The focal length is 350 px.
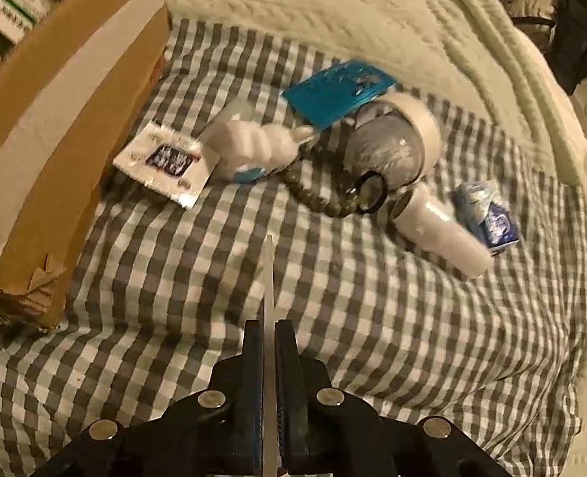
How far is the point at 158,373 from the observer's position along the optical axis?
0.595ft

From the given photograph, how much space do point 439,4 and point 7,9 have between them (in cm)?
55.2

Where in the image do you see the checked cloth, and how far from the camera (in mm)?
[175,308], 190 mm

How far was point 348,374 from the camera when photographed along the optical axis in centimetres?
21.8

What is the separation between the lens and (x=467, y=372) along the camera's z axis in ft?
0.766

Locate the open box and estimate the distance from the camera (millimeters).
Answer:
[12, 171], 100 millimeters

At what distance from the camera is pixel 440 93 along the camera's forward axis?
327 millimetres

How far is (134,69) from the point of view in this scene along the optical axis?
0.631ft

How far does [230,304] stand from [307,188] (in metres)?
0.109

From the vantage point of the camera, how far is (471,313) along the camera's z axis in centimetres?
24.6

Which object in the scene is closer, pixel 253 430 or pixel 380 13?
pixel 253 430

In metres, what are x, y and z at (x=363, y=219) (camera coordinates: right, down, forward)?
(0.054, -0.015, 0.264)

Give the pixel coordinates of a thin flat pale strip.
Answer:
(267,272)

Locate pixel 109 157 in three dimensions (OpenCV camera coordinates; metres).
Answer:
(-0.114, -0.051, 0.192)

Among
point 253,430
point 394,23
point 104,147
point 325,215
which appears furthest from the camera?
point 394,23

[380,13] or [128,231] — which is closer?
[128,231]

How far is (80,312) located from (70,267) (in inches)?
1.21

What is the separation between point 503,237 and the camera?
284mm

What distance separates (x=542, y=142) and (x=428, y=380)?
0.317 m

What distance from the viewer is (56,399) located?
15.3 centimetres
